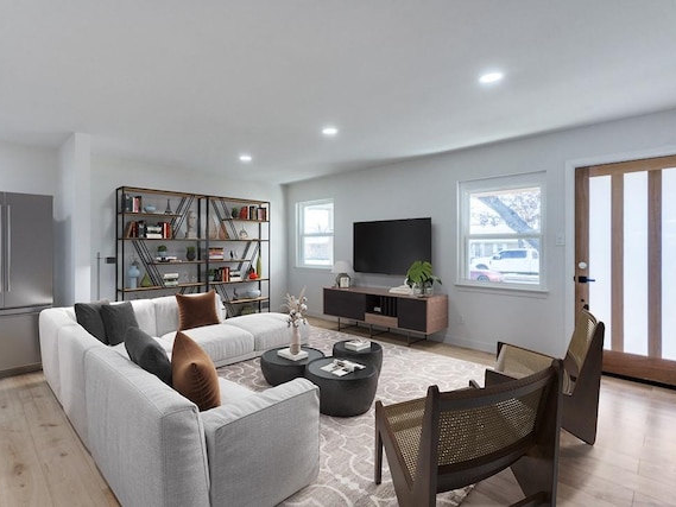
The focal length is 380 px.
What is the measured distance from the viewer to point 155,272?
527 cm

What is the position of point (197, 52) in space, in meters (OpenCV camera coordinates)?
(-0.87, -1.24, 2.30)

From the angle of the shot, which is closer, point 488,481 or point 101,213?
point 488,481

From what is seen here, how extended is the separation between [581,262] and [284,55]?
349 cm

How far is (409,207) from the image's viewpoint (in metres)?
5.30

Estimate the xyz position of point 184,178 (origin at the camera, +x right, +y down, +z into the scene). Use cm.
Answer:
(-235, -115, 570)

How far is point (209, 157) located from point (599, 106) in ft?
14.1

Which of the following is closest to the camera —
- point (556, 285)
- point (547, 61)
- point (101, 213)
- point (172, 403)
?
point (172, 403)

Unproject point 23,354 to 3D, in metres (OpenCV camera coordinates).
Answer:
(-3.18, 1.02, 3.71)

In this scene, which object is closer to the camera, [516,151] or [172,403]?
[172,403]

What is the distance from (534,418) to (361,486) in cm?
104

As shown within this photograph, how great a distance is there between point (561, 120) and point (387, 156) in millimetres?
2013

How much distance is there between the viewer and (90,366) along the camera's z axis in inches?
80.1

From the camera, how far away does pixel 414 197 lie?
207 inches

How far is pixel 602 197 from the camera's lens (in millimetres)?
3792

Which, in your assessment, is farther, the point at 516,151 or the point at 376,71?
the point at 516,151

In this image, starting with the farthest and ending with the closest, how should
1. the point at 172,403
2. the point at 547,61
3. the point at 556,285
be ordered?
the point at 556,285, the point at 547,61, the point at 172,403

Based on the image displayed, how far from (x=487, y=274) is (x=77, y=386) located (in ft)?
13.9

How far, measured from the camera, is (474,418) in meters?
1.33

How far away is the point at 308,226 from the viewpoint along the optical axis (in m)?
6.90

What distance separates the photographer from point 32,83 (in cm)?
270

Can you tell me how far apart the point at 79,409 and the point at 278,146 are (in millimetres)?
3230

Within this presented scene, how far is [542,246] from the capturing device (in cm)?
420
